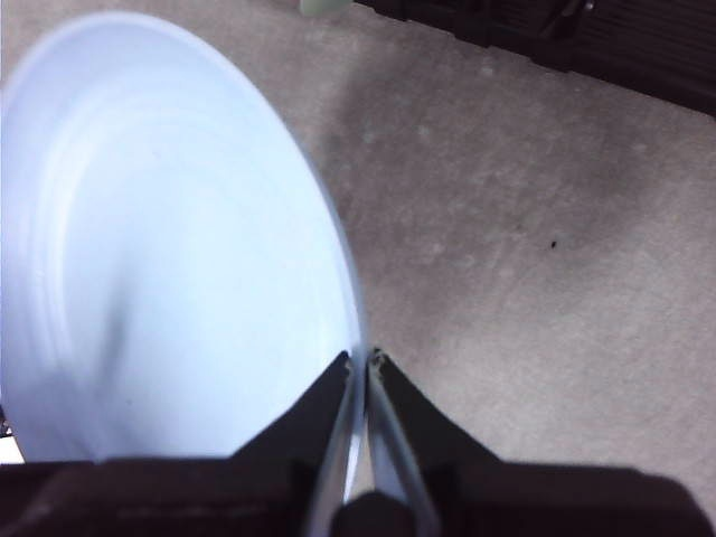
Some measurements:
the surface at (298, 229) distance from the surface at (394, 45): 24.6 cm.
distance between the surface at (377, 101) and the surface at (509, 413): 23.9 cm.
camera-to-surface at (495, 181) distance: 34.3 cm.
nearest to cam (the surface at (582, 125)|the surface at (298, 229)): The surface at (298, 229).
